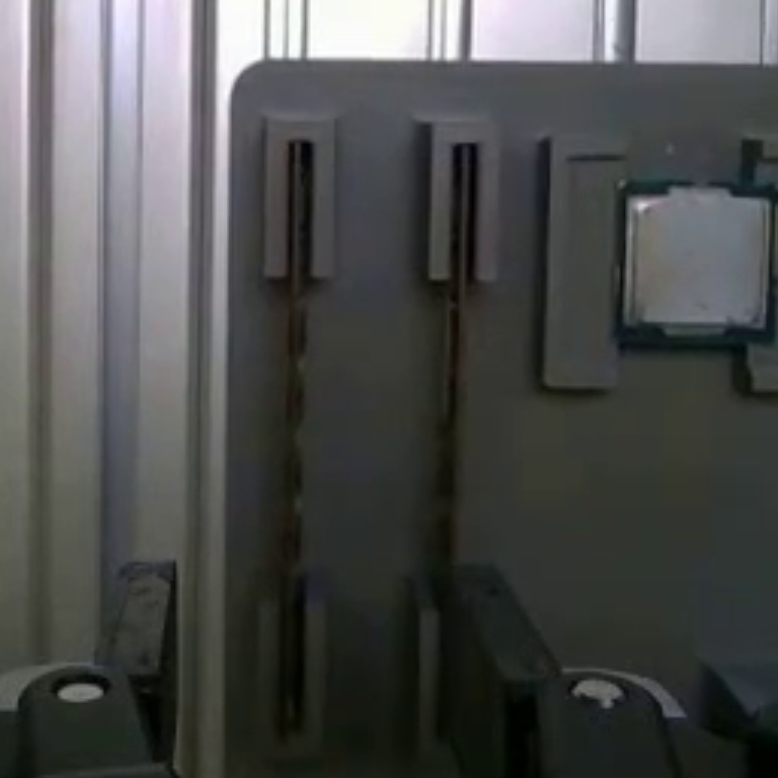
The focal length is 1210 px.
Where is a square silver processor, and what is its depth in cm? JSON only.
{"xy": [694, 238], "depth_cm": 26.8}
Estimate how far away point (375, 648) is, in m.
0.29
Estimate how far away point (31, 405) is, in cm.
29.6
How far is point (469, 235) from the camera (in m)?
0.27
